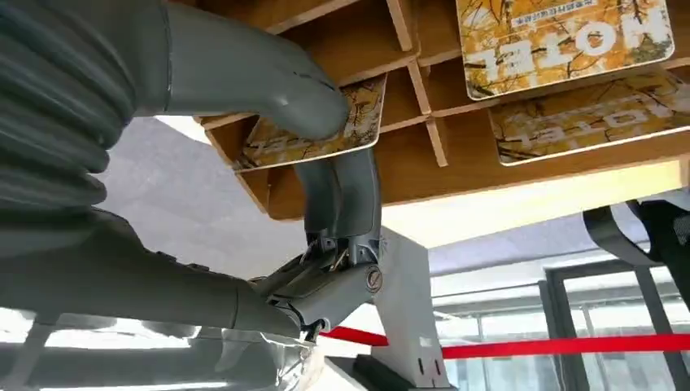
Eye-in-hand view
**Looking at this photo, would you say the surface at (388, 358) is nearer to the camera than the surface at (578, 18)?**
no

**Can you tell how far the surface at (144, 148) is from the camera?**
63.7 inches

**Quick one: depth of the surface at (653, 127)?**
3.8 inches

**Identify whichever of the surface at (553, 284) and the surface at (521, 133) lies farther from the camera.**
the surface at (553, 284)

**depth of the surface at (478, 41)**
4.6 inches

